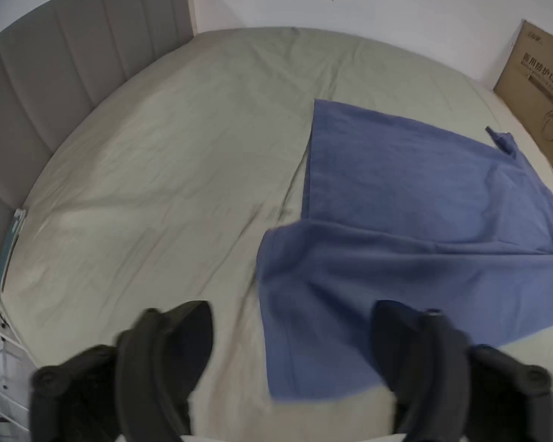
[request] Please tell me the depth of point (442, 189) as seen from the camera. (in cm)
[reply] 22.2 cm.
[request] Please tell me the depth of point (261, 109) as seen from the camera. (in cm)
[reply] 29.7 cm.
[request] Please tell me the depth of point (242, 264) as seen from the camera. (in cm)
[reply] 18.2 cm.
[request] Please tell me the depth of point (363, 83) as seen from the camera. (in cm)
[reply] 35.4 cm.
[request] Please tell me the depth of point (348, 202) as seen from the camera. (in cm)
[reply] 21.1 cm.
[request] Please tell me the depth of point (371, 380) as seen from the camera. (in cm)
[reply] 12.8 cm.
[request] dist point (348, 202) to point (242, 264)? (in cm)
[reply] 12.2 cm.
